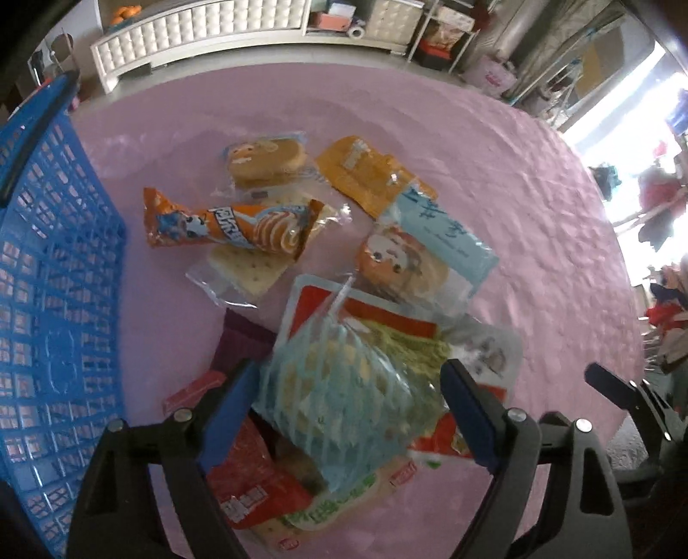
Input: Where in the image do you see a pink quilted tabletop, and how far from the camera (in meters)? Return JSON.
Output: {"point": [516, 193], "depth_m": 0.22}
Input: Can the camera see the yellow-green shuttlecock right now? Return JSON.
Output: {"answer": false}
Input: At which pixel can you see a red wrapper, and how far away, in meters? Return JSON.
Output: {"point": [254, 486], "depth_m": 0.10}
